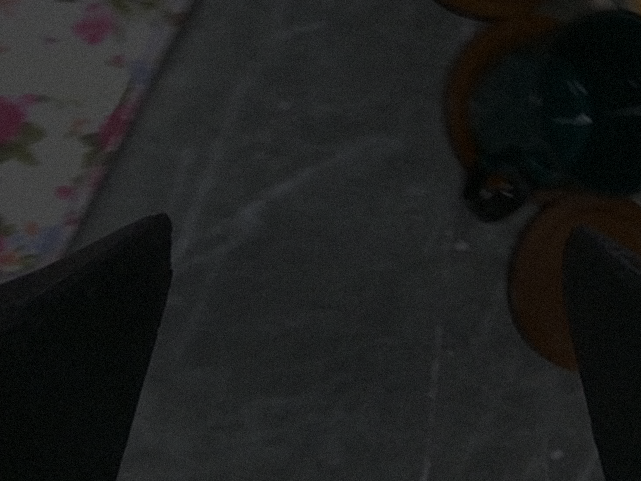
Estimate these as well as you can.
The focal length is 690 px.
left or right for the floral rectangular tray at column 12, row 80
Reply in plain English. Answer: Going by the photo, left.
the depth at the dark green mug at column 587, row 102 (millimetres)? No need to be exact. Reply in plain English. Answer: Approximately 393 mm.
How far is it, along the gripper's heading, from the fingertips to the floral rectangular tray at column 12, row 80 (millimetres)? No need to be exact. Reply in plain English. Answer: 145 mm.
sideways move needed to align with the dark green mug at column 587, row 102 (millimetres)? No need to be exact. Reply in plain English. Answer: Approximately 115 mm to the right.
